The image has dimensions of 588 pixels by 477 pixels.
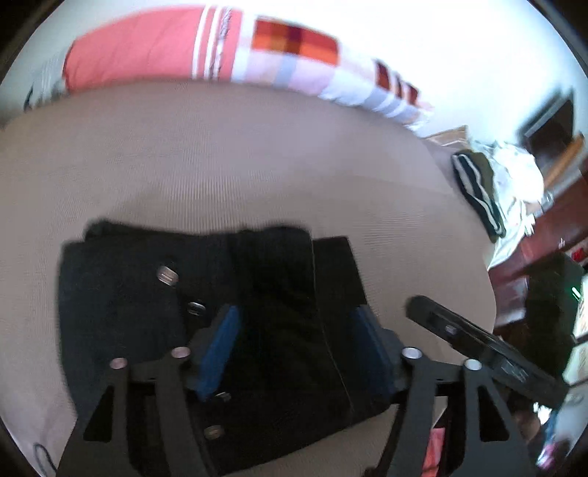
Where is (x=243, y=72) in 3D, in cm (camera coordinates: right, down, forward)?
(-9.5, -32.7, 31.6)

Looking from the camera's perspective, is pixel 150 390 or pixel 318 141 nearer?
pixel 150 390

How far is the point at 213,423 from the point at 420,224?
1.334 feet

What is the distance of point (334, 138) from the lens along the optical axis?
0.36 metres

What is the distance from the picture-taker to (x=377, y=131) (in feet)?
1.49

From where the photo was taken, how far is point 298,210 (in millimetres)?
265

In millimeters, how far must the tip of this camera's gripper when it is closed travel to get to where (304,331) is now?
68

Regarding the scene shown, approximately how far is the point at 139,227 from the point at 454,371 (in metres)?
0.24

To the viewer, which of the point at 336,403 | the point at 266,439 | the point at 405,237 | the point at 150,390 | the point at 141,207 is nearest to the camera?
the point at 150,390

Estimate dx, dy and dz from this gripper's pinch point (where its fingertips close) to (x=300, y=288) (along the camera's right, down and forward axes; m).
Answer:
(0.005, 0.000, 0.069)

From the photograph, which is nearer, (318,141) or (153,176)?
(153,176)

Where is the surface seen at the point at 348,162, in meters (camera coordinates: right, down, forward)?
(0.087, -0.142, 0.347)

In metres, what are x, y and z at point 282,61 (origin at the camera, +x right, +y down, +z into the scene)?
(-0.022, -0.343, 0.308)

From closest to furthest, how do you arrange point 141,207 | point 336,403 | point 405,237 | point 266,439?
point 266,439, point 336,403, point 141,207, point 405,237

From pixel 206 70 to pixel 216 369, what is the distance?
45.0 centimetres

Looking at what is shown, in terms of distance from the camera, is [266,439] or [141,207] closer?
[266,439]

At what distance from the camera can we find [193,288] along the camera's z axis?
0.17 m

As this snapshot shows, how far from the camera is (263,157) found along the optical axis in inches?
11.07

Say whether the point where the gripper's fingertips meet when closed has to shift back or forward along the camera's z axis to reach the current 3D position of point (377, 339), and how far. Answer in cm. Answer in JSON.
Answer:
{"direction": "back", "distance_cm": 4.4}

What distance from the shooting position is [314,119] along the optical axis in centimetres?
37.0

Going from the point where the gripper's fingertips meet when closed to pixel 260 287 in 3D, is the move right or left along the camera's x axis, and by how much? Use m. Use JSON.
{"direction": "left", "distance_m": 0.029}

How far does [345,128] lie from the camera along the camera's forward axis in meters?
0.40

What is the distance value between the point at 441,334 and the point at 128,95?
51.9cm

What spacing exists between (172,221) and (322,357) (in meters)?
0.19

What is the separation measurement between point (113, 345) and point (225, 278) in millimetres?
114

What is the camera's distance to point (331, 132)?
0.37m

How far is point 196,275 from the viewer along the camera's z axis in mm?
175
